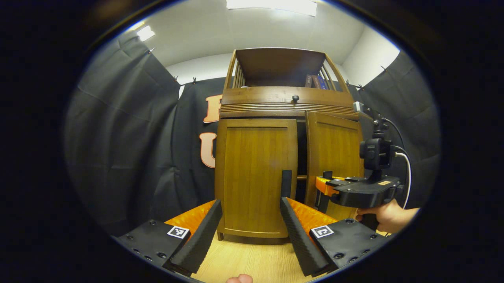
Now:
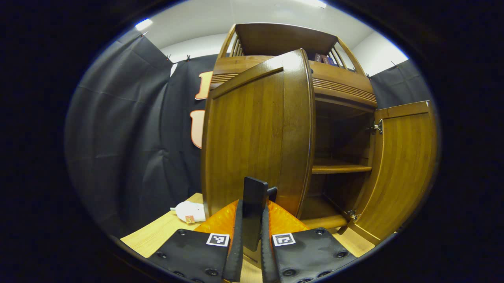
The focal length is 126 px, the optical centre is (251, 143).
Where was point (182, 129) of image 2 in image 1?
[191, 149]
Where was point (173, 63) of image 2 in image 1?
[180, 85]
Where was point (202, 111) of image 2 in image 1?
[211, 135]
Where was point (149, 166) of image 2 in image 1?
[160, 181]
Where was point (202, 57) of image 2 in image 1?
[207, 80]
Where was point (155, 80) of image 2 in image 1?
[166, 102]
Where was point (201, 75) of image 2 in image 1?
[207, 99]
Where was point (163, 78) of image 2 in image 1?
[172, 100]
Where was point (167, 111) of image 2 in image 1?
[178, 132]
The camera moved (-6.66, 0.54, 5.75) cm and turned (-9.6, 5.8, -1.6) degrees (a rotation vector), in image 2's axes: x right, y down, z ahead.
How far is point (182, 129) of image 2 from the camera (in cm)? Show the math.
In image 1: (191, 149)
Lens distortion: too large to triangulate
Estimated depth: about 95.9 cm
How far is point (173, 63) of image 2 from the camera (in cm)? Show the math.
In image 1: (180, 85)
Lens distortion: too large to triangulate
Estimated depth: about 87.8 cm
